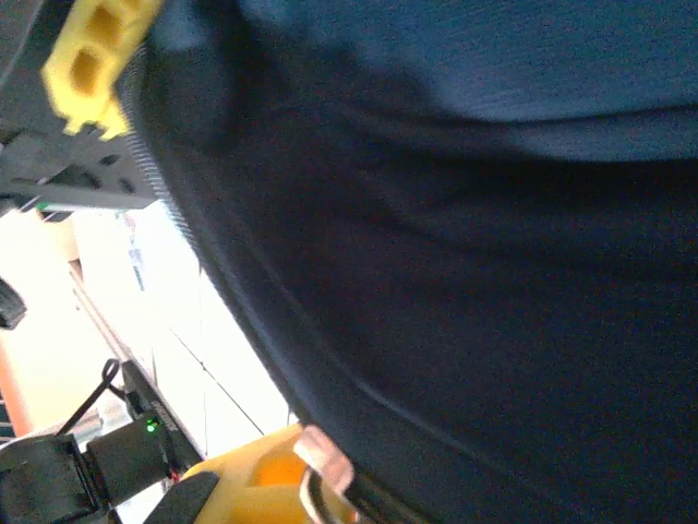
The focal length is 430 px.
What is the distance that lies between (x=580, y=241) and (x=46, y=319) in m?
0.698

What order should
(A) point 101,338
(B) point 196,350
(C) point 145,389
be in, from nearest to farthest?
(B) point 196,350, (C) point 145,389, (A) point 101,338

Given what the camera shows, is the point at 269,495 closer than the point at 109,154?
Yes

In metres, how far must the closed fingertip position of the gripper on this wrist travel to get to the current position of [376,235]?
0.043

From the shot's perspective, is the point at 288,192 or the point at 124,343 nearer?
the point at 288,192

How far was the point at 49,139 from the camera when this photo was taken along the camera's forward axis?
0.101 meters

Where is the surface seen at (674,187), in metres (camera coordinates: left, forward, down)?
(-0.058, 0.076, -0.014)

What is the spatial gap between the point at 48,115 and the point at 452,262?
0.097 meters

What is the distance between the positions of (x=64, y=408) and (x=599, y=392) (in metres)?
0.802

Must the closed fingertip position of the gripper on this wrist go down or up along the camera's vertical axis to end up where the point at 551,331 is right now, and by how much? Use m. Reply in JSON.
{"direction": "up", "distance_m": 0.021}

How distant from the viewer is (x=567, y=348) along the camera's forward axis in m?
0.086

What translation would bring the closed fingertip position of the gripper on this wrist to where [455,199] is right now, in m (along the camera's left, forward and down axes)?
(-0.021, 0.002, -0.049)

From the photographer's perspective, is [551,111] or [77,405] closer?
[551,111]

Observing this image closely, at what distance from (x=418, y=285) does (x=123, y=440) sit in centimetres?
39.4

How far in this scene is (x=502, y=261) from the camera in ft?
0.307

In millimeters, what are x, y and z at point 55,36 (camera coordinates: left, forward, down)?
(59, 85, -46)

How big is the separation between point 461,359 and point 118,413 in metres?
0.528

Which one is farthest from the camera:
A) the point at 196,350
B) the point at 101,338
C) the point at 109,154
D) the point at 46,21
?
the point at 101,338

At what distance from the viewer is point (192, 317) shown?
30.6 centimetres

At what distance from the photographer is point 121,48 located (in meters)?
0.098

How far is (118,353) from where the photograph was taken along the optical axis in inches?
19.44

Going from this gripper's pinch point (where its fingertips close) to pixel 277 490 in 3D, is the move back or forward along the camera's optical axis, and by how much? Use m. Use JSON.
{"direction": "back", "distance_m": 0.033}

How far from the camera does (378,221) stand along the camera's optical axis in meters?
0.103

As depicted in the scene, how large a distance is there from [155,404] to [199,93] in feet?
1.298

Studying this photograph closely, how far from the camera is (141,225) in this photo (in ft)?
1.087

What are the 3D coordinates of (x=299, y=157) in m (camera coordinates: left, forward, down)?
(0.012, 0.103, -0.026)

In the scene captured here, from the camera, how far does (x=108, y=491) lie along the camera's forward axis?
0.361m
